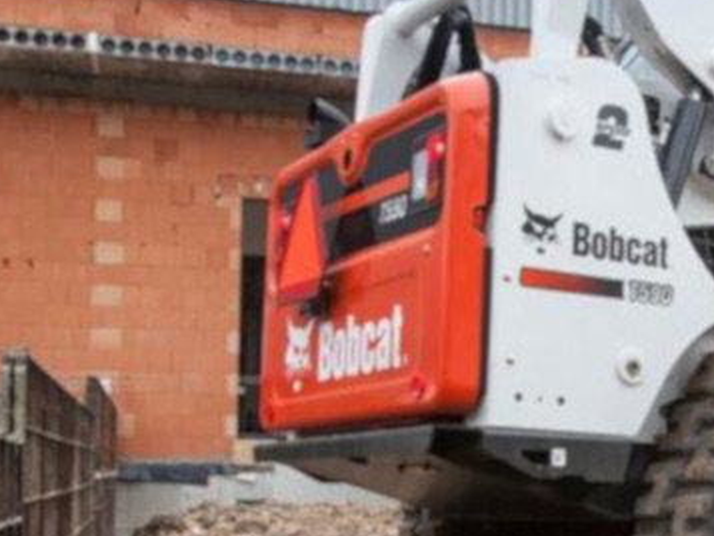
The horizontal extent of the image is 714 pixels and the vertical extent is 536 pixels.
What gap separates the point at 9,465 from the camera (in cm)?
883

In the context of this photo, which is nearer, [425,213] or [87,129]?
[425,213]

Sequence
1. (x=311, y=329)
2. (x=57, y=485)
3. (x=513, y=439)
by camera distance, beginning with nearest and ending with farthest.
(x=513, y=439) < (x=311, y=329) < (x=57, y=485)

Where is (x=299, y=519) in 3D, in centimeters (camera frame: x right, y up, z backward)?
(-44, -202, -1557)

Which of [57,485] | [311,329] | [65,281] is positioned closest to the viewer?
[311,329]

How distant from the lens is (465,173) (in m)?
6.61

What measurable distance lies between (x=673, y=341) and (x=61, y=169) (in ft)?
38.1

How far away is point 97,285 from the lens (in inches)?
703

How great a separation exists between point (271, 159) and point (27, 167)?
7.22ft

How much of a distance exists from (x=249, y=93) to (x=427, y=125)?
1145cm

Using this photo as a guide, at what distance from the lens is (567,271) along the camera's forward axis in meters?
6.70

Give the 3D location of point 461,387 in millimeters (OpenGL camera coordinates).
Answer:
(355, -405, -6497)

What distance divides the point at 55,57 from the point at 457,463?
432 inches

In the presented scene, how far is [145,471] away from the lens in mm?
17440

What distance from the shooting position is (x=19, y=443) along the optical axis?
916 centimetres

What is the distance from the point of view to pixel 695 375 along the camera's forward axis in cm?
697

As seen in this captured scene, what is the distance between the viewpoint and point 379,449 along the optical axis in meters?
6.94

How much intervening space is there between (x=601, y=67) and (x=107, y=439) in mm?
10331

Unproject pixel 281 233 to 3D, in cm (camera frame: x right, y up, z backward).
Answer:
(-31, 15, -830)

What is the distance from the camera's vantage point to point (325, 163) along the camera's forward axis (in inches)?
308

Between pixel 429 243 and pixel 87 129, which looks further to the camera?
pixel 87 129

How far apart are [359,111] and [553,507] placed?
213cm

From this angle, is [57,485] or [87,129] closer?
[57,485]
